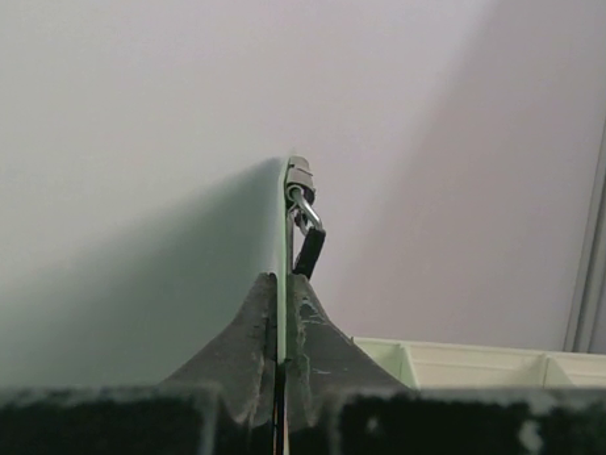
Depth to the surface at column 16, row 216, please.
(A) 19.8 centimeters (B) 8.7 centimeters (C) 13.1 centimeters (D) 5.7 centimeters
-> (A)
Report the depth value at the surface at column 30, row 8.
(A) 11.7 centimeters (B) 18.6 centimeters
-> (B)
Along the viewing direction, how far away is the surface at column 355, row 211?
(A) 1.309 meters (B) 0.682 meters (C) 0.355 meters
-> (C)
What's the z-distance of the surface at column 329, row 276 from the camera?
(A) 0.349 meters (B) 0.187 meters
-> (A)
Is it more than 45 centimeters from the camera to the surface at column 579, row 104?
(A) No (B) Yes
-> (B)
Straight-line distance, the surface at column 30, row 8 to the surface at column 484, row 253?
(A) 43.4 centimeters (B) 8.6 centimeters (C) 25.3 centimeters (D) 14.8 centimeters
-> (A)
